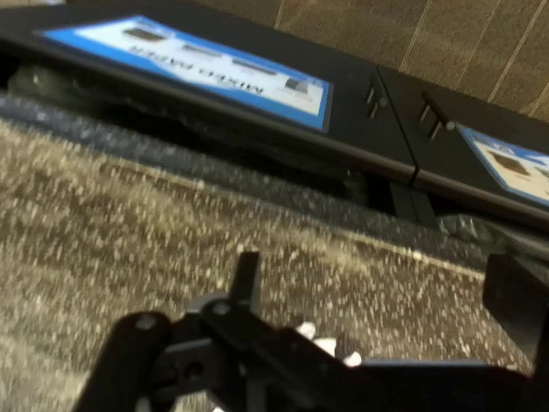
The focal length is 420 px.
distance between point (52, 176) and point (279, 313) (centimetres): 15.4
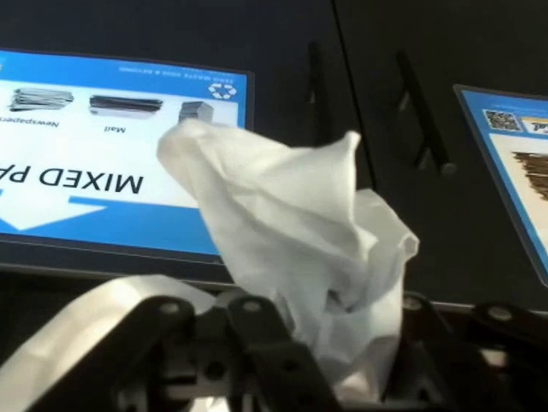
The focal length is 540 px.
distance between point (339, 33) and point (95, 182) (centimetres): 33.2
